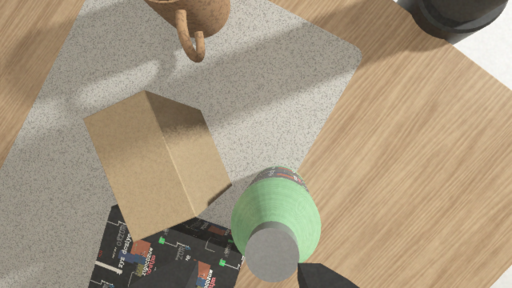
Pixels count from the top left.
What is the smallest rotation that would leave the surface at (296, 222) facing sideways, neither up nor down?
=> 31°
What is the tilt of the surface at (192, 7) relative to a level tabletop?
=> 89°
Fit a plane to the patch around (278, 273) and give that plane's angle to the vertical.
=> 90°
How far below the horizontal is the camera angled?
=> 84°
